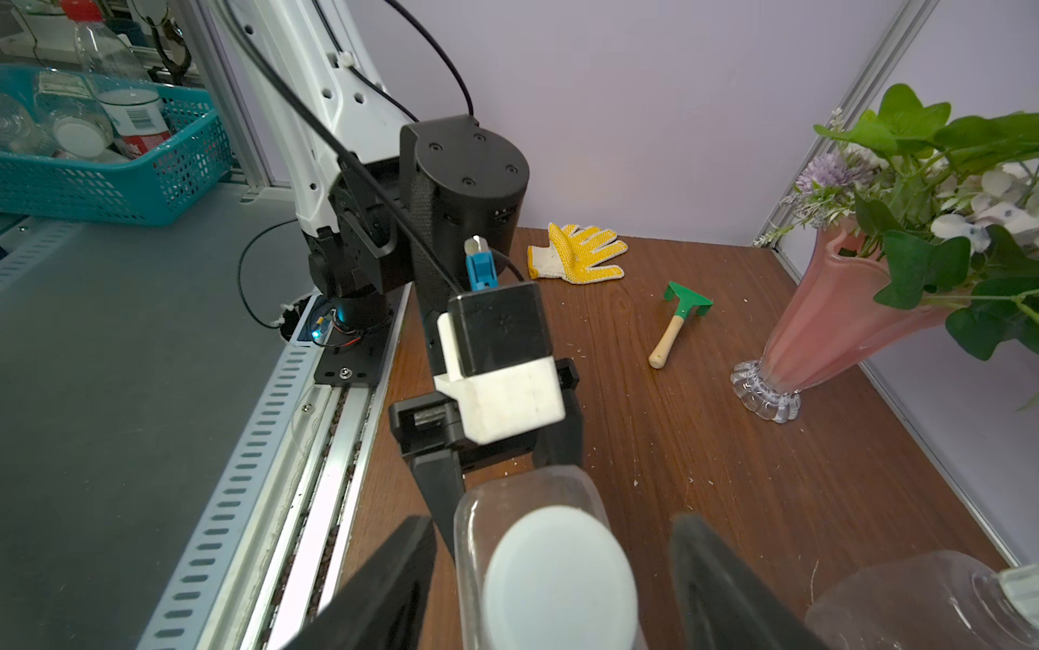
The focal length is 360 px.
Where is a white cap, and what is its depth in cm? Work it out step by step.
Location: (560, 599)
Edge pixels: (485, 577), (633, 577)
Size in pixels = 633 - 485 = 148 px
True size ≈ 3.4 cm
Distance from the camera = focal length · true size / size in pixels = 360 · 3.4 / 148 = 8.3 cm
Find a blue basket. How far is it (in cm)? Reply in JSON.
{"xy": [142, 193], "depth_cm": 53.5}
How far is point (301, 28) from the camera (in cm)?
23.5
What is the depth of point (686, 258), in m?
0.73
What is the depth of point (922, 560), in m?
0.27
